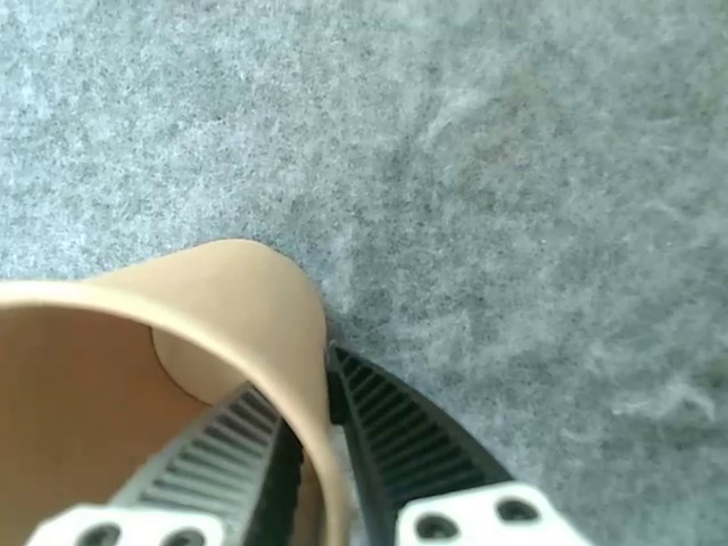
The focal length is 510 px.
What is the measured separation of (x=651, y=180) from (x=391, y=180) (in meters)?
0.07

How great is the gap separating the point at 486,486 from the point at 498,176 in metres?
0.09

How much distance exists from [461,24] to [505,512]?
0.426 ft

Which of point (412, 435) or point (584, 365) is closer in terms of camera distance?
point (412, 435)

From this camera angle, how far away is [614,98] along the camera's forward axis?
0.14 m

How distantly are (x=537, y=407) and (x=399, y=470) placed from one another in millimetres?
67

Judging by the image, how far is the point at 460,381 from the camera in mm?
143

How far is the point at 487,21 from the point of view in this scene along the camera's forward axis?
0.15 m

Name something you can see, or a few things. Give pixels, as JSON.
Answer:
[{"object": "tan paper cup", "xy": [172, 342]}]

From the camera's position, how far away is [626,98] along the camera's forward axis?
139 millimetres

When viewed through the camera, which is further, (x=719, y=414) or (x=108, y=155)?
(x=108, y=155)

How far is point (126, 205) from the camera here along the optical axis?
16.7 centimetres

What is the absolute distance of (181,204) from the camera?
16.3 cm

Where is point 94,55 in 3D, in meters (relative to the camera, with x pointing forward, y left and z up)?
(0.172, 0.090, 0.074)

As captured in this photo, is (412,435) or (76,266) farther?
(76,266)

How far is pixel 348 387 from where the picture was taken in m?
0.11

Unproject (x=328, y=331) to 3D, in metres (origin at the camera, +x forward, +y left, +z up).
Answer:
(0.151, 0.010, -0.017)

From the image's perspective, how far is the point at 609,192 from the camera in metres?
0.14
